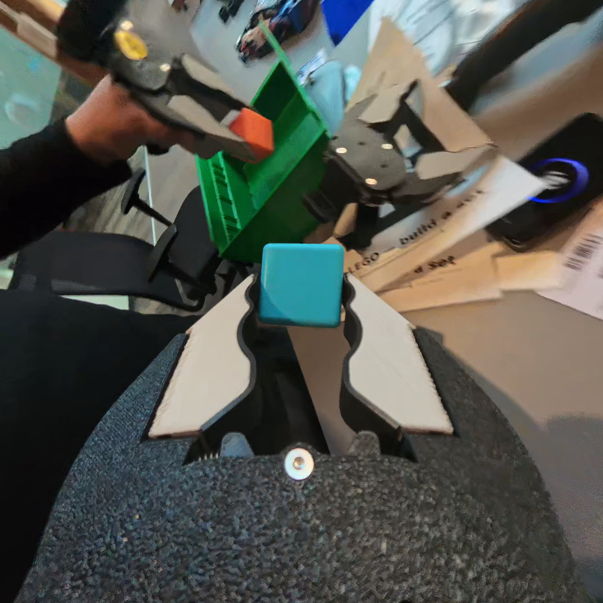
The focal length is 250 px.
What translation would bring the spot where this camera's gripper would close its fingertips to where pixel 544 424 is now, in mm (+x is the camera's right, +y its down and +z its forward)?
(193, 111, 48)

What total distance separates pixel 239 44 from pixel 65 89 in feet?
13.757

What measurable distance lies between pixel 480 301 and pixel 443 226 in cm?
8.2

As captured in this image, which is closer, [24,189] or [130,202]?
[24,189]

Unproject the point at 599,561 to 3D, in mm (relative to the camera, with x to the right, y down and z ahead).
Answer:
(203, 177, 172)

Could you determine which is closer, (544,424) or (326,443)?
(544,424)

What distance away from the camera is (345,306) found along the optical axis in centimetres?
13.4

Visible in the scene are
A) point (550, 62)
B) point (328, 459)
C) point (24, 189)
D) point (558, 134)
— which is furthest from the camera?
point (24, 189)

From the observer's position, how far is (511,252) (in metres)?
0.234

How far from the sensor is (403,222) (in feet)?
0.983

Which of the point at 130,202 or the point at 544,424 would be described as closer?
the point at 544,424

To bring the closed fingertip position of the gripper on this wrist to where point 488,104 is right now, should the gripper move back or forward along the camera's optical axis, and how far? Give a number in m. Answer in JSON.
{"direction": "forward", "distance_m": 0.119}

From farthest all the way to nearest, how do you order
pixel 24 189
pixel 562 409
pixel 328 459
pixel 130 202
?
1. pixel 130 202
2. pixel 24 189
3. pixel 562 409
4. pixel 328 459

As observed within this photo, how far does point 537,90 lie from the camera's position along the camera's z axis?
0.246 meters

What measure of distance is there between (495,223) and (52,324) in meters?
0.428

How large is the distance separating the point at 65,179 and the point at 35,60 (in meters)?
4.752

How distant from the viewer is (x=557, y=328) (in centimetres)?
20.7

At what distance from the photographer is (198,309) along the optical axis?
1250 millimetres

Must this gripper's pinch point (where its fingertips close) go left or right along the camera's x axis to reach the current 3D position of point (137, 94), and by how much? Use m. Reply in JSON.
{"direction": "left", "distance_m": 0.159}

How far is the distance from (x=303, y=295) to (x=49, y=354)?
247 millimetres

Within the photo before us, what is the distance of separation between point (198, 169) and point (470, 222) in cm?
42.3

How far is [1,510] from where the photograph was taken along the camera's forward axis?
0.530ft

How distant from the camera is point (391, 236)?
0.994ft

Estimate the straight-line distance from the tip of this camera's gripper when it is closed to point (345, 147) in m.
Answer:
0.148

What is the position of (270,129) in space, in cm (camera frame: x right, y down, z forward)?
(-4.0, -22.2, 32.7)

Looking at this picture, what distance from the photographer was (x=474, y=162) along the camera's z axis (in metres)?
0.236

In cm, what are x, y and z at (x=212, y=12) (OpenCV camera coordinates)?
(-35.5, -115.3, 100.8)
